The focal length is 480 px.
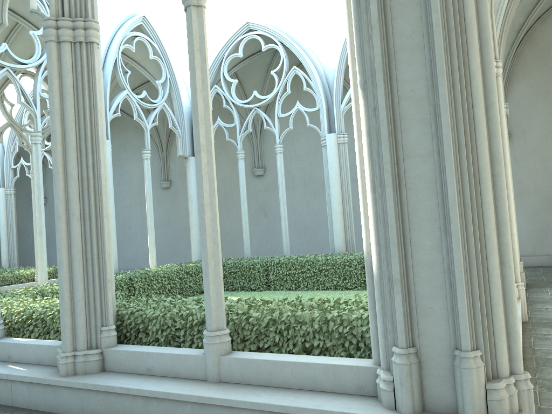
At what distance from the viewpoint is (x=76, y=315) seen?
492cm

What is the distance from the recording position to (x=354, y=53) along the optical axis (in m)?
3.77

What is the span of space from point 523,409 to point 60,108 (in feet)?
16.2

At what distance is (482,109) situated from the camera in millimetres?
3283

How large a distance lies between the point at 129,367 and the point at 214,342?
1.11m

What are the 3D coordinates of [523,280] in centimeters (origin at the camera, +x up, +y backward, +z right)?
(-157, -1027, 532)

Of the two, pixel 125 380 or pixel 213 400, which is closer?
pixel 213 400

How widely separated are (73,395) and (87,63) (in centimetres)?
340

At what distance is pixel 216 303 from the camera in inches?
172

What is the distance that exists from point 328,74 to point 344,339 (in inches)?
403

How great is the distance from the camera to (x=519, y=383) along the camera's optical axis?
10.6 feet

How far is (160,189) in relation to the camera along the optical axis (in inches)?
820

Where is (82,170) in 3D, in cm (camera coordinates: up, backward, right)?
(38, -504, -204)

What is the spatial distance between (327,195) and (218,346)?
29.3 feet

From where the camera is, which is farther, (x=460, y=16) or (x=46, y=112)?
(x=46, y=112)

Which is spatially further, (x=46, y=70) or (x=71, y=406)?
(x=46, y=70)

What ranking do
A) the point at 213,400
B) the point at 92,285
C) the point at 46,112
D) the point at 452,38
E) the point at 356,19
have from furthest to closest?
the point at 46,112
the point at 92,285
the point at 213,400
the point at 356,19
the point at 452,38

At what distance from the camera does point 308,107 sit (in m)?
17.7

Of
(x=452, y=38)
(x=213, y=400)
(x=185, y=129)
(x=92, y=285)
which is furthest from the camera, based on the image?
(x=185, y=129)

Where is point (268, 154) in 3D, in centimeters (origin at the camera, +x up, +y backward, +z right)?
(201, -1844, -28)

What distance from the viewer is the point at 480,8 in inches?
132

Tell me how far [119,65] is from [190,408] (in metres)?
10.2

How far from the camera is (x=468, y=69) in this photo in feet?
10.8
